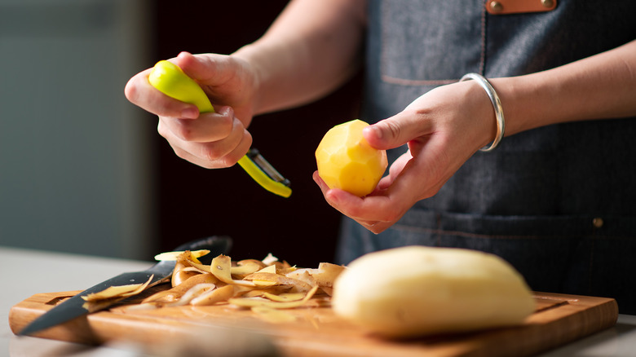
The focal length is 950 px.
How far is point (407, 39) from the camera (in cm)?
108.1
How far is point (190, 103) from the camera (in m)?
0.828
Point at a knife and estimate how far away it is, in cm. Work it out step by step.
Location: (125, 279)
Endpoints: (18, 333), (230, 239)
Size in the image = √((230 - 18)² + (333 - 239)²) = 232 px
True size ≈ 20.4 cm
Distance = focal length × true size / size in the image = 950 × 20.4 / 232 = 83.5 cm
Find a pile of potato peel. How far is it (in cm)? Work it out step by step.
Location: (238, 284)
Endpoints: (84, 298), (331, 284)
Size in the image = √((331 - 84)² + (298 - 284)²) = 247 px
True size ≈ 21.3 cm
Distance = focal length × true size / size in the image = 950 × 21.3 / 247 = 81.9 cm
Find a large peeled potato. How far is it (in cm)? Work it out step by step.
Location: (431, 292)
Endpoints: (333, 290), (529, 292)
Size in the image = √((529 - 333)² + (292 - 290)²) = 196 px
True size ≈ 13.6 cm
Distance = focal length × true size / size in the image = 950 × 13.6 / 196 = 65.9 cm
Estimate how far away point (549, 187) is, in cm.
101.1
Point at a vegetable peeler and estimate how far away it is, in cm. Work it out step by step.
Location: (199, 98)
Endpoints: (156, 63), (289, 196)
Size in the image = √((289 - 156)² + (196 - 63)²) = 188 px
True size ≈ 16.3 cm
Distance = focal length × true size / size in the image = 950 × 16.3 / 188 = 82.4 cm
